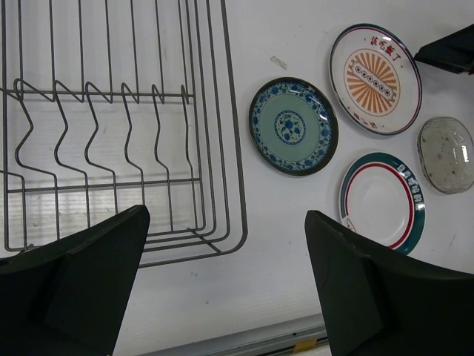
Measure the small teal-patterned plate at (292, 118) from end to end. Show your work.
Actual size ≈ 14.9 cm
Edge pixels: (277, 79), (309, 174)
Size in the image = √((309 - 277)² + (174 - 79)²) = 100 px
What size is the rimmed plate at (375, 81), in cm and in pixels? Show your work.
Actual size ≈ 20.1 cm
Edge pixels: (352, 26), (399, 132)
Size in the image = √((399 - 352)² + (132 - 26)²) = 116 px
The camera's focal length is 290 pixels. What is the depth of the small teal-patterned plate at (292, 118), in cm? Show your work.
Depth = focal length × actual size / size in the image = 290 × 14.9 / 100 = 43.2 cm
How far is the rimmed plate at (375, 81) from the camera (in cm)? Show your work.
Depth = focal length × actual size / size in the image = 290 × 20.1 / 116 = 50.2 cm
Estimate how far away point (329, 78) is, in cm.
47.0
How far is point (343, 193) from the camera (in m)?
0.453
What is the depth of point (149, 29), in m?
0.391
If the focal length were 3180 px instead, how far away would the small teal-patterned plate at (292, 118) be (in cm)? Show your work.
Depth = focal length × actual size / size in the image = 3180 × 14.9 / 100 = 473.8 cm
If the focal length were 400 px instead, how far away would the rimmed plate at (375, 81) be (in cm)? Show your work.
Depth = focal length × actual size / size in the image = 400 × 20.1 / 116 = 69.3 cm
